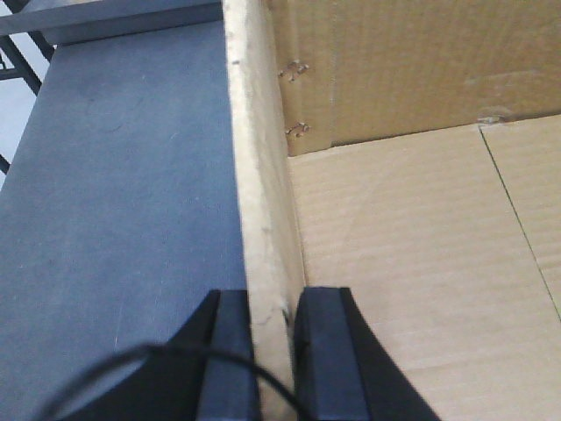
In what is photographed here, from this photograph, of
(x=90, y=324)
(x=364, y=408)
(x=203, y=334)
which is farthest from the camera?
(x=90, y=324)

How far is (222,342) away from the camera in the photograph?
0.290 feet

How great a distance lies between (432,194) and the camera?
0.32 m

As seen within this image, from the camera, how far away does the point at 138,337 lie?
1.558 feet

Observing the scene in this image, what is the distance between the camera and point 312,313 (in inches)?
3.64

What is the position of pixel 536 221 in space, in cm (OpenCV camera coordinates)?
(17.7, 2.0, 28.9)

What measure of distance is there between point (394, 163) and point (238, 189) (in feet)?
0.74

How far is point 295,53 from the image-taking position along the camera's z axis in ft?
0.77

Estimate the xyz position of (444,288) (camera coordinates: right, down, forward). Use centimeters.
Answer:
(11.1, 6.2, 27.6)

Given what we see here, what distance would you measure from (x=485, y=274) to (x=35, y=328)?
0.48 m

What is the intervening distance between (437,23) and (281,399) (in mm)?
239

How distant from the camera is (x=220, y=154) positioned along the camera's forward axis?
641 mm

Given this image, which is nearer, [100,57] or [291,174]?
[291,174]

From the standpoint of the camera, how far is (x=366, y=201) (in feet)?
1.03

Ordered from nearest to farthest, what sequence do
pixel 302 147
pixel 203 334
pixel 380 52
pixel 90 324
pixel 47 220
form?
pixel 203 334, pixel 380 52, pixel 302 147, pixel 90 324, pixel 47 220

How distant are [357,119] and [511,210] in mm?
130

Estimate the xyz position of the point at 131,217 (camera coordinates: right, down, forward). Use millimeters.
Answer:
(-189, 37, 589)

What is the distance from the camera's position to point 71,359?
464 millimetres

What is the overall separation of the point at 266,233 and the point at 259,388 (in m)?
0.04

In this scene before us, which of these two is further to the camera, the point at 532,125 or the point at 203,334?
the point at 532,125

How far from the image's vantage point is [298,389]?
80 mm

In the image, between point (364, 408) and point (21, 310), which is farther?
point (21, 310)

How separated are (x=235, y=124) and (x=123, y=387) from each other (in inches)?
2.80
